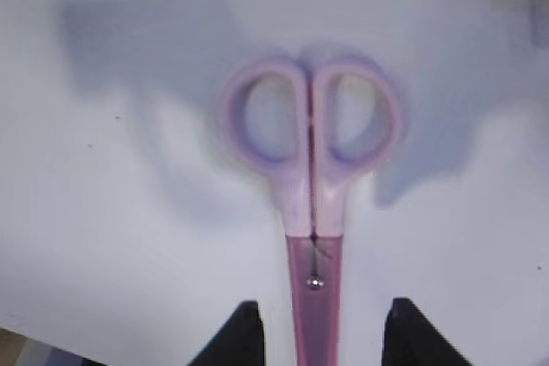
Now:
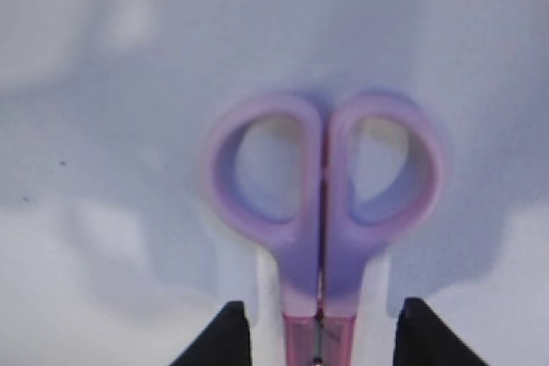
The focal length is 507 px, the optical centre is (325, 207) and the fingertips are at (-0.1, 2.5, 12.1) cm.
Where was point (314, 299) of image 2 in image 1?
[309, 221]
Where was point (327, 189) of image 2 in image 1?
[314, 133]
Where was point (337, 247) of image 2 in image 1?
[324, 180]
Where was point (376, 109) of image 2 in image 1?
[346, 69]
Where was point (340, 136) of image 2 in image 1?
[319, 91]
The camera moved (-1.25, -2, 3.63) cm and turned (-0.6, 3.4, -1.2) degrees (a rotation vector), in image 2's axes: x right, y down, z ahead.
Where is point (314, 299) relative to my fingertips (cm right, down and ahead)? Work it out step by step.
Match in image 1: (309, 221)
Lens distortion: small
Without the rotation = (309, 221) rotated by (0.6, -3.4, 1.2) degrees = (279, 215)
Shift in y = 215 − 299 = -84 px
Pixels from centre = 215 − 207 = 8 px
Depth = (focal length × move down − pixels from centre × move ahead) / shift = (507 × (-2) − 8 × 3.63) / (-84) = (-1014 − 29.04) / (-84) = -1043.04 / (-84) = 12.4 cm
Right of the camera = (x − centre x) × depth / focal length = (314 − 325) × 12.4 / 507 = -0.3 cm
Down from the camera = (y − centre y) × depth / focal length = (299 − 207) × 12.4 / 507 = 2.3 cm
Offset = (right, down, depth) − fingertips = (-0.3, 2.3, 12.4) − (-0.1, 2.5, 12.1) = (-0.2, -0.2, 0.3) cm
Between the fingers? yes
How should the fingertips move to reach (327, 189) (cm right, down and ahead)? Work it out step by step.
Match in image 1: (314, 133)
Lens distortion: small
Without the rotation = (314, 133) rotated by (0.6, -3.4, 1.2) degrees = (285, 127)
Shift in y = 127 − 189 = -62 px
Pixels from centre = 127 − 207 = -80 px
Depth = (focal length × move down − pixels from centre × move ahead) / shift = (507 × (-2) − (-80) × 3.63) / (-62) = (-1014 − (-290.4)) / (-62) = -723.6 / (-62) = 11.7 cm
Right of the camera = (x − centre x) × depth / focal length = (327 − 325) × 11.7 / 507 = 0.0 cm
Down from the camera = (y − centre y) × depth / focal length = (189 − 207) × 11.7 / 507 = -0.4 cm
Offset = (right, down, depth) − fingertips = (0.0, -0.4, 11.7) − (-0.1, 2.5, 12.1) = (0.1, -2.9, -0.4) cm
Between the fingers? no
